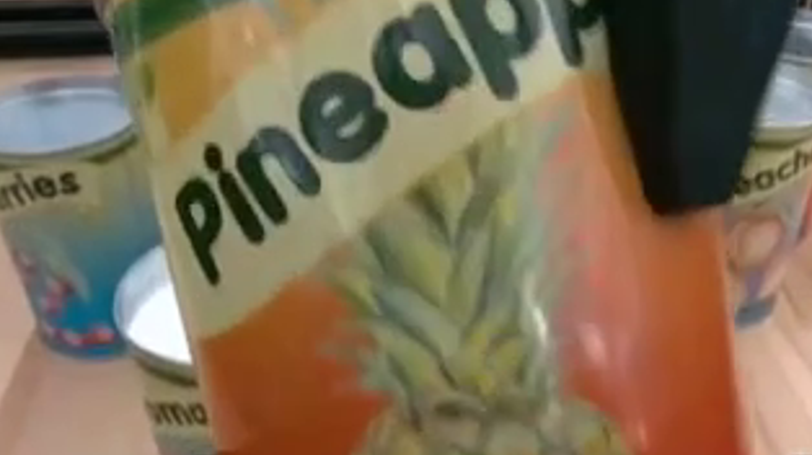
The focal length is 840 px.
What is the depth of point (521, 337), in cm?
7.7
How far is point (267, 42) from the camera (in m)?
0.077
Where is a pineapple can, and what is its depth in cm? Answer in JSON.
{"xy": [459, 327], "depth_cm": 7.8}
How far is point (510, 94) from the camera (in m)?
0.075
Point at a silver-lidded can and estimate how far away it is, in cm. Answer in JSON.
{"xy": [148, 308], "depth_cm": 23.1}
